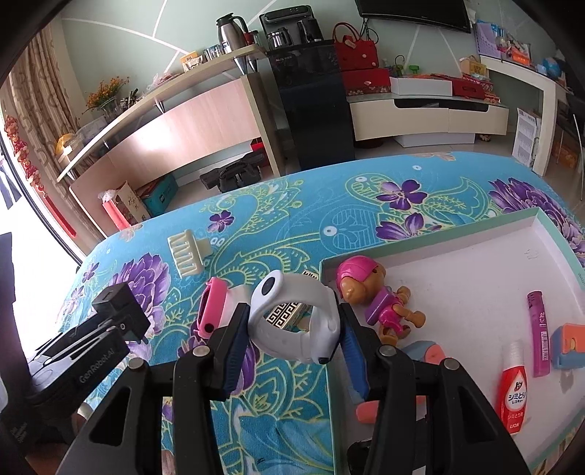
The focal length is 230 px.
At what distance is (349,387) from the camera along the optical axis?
12.8 centimetres

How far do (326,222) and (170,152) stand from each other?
142.7 cm

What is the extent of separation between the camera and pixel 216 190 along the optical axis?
133.9 cm

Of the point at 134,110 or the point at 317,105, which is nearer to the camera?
the point at 134,110

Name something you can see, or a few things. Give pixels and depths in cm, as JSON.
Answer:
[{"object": "white watch", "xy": [292, 318], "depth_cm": 18.1}, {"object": "tray", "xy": [475, 234], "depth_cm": 16.8}]

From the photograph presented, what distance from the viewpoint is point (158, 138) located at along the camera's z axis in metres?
1.14

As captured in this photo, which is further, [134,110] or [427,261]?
[134,110]

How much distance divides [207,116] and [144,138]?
484mm

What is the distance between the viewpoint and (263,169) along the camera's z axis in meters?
1.33

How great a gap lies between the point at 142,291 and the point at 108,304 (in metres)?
0.15

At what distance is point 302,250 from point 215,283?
9.7 cm

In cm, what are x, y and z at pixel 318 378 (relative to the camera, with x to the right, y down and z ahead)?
(2.0, 9.7, 15.1)

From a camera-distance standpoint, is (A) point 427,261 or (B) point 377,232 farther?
(B) point 377,232

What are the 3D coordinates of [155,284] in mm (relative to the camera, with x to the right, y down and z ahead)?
(-188, 46, 268)

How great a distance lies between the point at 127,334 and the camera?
149mm

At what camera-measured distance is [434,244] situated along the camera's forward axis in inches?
6.98

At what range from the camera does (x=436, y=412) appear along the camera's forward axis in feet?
0.16

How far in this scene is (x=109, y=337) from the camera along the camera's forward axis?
0.09 metres
